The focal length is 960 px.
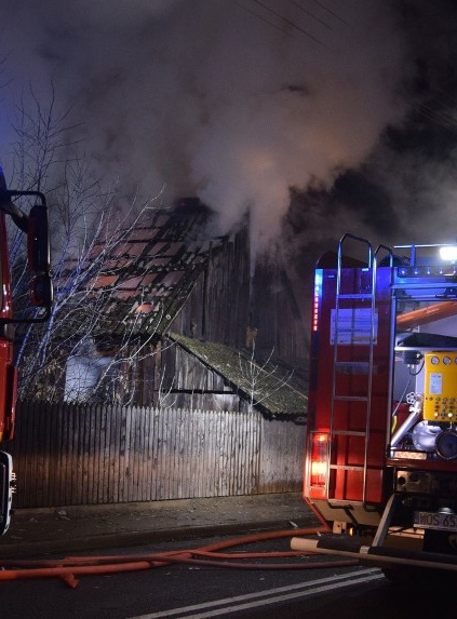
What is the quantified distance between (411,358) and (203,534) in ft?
18.0

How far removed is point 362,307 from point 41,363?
7400 millimetres

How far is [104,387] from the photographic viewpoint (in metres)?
17.9

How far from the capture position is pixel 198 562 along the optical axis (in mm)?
10103

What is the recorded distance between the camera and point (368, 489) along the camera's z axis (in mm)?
8267

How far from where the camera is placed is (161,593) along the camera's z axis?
8350 millimetres

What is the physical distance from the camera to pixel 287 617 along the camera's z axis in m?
7.48

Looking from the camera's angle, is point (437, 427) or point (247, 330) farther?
point (247, 330)

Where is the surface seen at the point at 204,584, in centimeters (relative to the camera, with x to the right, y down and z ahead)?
(-22, 259, 893)

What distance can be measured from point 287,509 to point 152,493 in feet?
8.52

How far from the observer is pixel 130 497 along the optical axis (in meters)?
16.1

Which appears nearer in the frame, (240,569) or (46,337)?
(240,569)

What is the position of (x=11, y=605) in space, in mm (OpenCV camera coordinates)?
(-1742, 2377, 7588)

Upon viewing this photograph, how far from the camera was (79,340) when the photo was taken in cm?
1570

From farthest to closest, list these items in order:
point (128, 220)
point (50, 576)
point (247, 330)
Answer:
point (247, 330) → point (128, 220) → point (50, 576)

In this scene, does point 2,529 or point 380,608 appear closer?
point 2,529

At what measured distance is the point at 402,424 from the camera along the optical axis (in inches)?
352

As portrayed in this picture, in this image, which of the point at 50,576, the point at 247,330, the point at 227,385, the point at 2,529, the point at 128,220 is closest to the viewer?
the point at 2,529

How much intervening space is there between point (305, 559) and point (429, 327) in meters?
3.30

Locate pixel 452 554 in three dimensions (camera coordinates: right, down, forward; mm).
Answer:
(1809, 1987, 7747)

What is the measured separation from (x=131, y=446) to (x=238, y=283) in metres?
11.5

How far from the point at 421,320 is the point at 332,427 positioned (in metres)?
1.52

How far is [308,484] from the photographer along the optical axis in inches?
337
